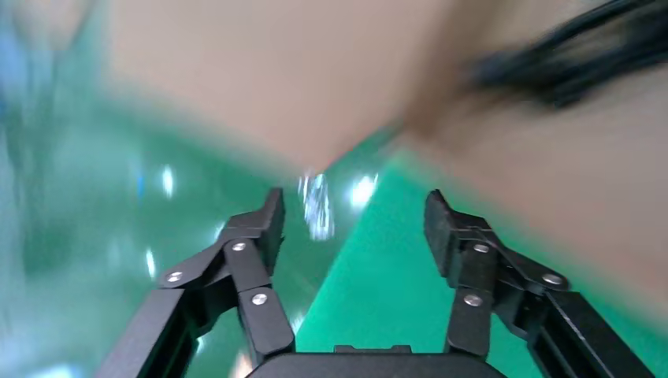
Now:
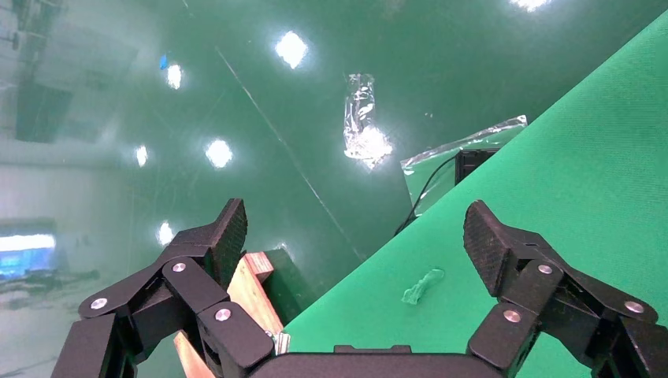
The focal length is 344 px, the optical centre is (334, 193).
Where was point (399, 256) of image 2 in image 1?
hidden
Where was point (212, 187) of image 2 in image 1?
hidden
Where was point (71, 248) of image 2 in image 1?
out of view
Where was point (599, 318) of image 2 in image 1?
on the gripper
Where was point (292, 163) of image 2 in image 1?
hidden
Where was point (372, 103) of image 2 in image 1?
hidden
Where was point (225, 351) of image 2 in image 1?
on the gripper
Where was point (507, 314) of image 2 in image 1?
on the gripper
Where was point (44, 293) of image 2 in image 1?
out of view
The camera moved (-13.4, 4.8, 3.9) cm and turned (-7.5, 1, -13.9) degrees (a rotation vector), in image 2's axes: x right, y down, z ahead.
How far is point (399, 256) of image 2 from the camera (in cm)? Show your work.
Same point in image 1: hidden, so can't triangulate
Depth ≈ 31.0 cm
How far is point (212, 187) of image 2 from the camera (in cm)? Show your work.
Same point in image 1: hidden, so can't triangulate
Depth ≈ 50.4 cm
